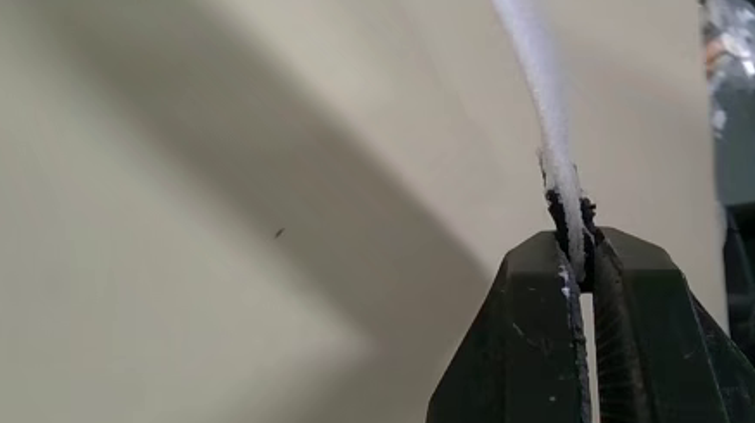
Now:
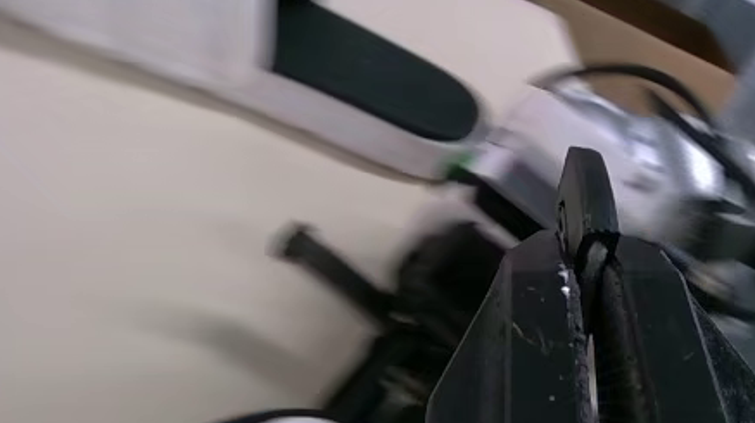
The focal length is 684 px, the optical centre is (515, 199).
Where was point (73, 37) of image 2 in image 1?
out of view
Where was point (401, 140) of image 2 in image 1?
out of view
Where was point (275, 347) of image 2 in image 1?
out of view
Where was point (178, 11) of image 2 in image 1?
out of view
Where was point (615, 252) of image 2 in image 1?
on the gripper
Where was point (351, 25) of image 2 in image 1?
out of view
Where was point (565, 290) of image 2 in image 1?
on the gripper
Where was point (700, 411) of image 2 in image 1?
on the gripper
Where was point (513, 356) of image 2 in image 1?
on the gripper
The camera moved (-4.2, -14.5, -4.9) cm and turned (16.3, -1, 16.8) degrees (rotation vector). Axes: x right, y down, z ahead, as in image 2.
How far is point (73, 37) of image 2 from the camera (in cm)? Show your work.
In image 1: out of view, so can't triangulate
Estimated depth ≈ 27.9 cm
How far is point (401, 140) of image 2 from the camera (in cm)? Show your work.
In image 1: out of view, so can't triangulate
Estimated depth ≈ 32.9 cm
